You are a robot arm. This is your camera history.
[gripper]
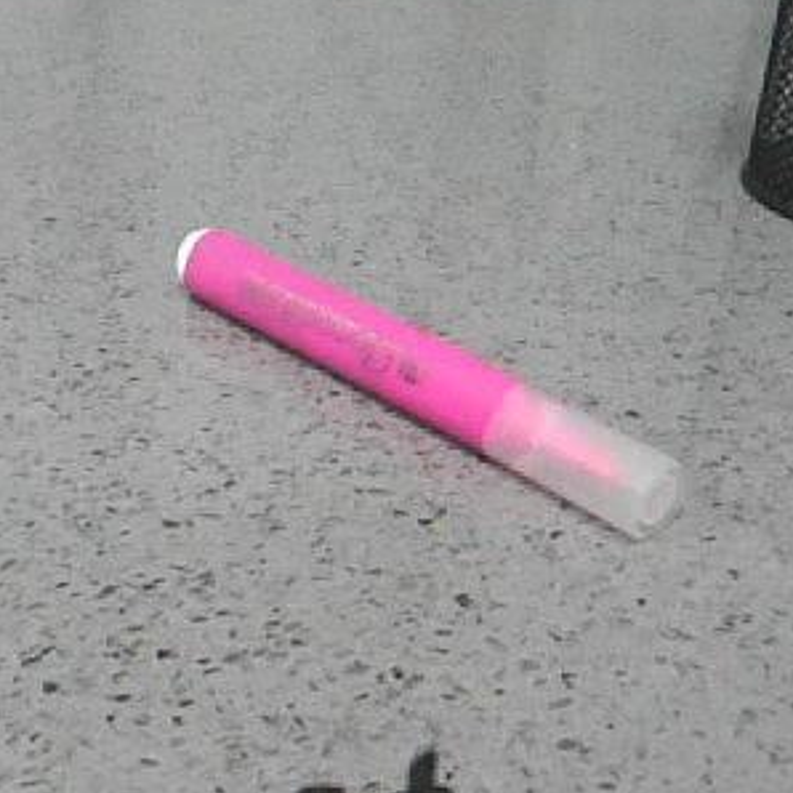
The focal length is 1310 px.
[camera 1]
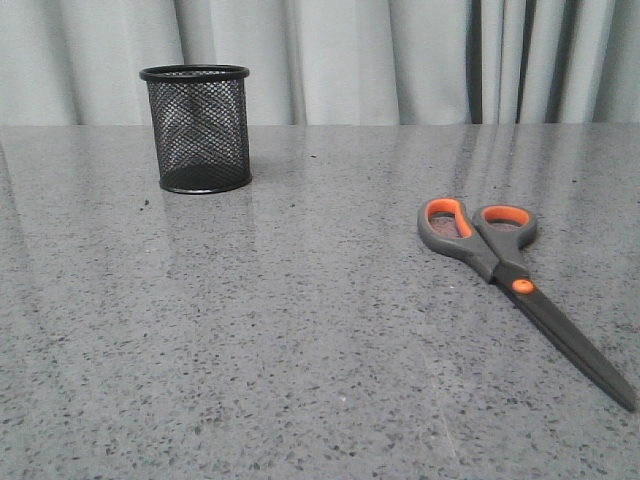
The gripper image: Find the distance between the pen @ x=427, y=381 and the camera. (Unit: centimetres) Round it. 25 cm
